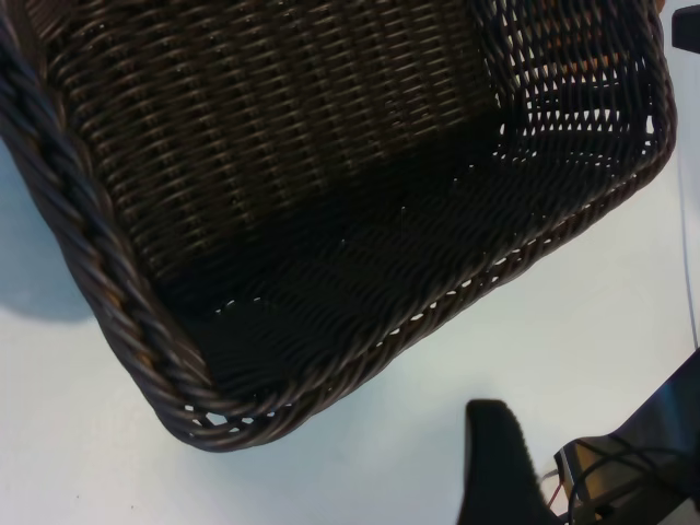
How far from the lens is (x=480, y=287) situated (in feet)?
0.748

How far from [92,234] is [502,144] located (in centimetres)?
23.0

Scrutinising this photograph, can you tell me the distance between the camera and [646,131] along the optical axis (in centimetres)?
28.1

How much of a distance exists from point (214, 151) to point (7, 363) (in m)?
0.113

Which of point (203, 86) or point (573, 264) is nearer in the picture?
point (203, 86)

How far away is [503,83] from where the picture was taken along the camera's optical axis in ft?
1.037

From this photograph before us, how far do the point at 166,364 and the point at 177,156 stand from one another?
99 millimetres

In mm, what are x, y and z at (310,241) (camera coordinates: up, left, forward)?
(3, 23, 270)

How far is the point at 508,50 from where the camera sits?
310mm

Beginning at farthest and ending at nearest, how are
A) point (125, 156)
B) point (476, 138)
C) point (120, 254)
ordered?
point (476, 138) → point (125, 156) → point (120, 254)

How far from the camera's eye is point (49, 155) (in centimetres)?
15.3

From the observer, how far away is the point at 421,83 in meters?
0.298

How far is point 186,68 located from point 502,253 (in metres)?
0.150

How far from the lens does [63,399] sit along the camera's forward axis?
0.737 feet

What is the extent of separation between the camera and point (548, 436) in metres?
0.415

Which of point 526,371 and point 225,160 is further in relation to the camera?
point 526,371

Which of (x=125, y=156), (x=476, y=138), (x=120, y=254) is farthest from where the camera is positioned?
(x=476, y=138)

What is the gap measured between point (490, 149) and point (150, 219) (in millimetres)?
186

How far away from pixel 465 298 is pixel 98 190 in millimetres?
137

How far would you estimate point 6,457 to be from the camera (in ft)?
0.705

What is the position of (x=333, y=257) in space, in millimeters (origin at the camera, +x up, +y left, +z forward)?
(-4, 11, 261)

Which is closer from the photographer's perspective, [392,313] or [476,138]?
[392,313]

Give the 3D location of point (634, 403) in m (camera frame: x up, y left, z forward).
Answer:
(-0.130, -0.234, 0.480)
